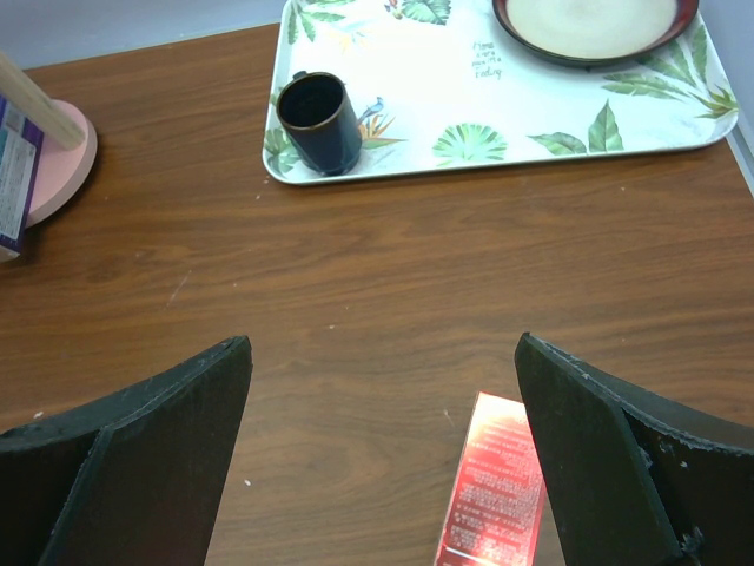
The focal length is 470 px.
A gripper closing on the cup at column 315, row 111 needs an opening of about 6.0cm.
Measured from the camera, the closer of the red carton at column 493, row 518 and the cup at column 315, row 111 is the red carton.
